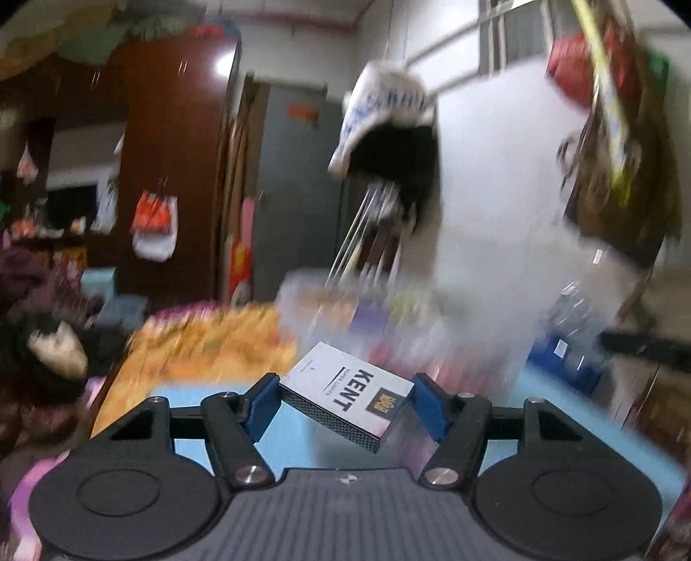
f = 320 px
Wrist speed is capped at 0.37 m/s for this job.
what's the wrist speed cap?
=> The wrist speed cap is 0.37 m/s.
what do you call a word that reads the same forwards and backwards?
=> It's called a palindrome.
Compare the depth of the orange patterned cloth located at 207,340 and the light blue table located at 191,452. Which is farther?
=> The orange patterned cloth sits farther back.
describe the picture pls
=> A black gripper with blue fingertips holds a small Kent pack in a cluttered room with a light blue tabletop, a yellow-orange cloth and bags hanging on the walls.
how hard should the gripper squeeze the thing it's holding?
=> Keep the grip light, since a thin cardboard pack crushes easily.
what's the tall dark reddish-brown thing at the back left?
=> a wooden wardrobe or cabinet
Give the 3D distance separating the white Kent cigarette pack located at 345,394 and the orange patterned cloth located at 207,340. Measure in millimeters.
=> Around 996 millimetres, point to point.
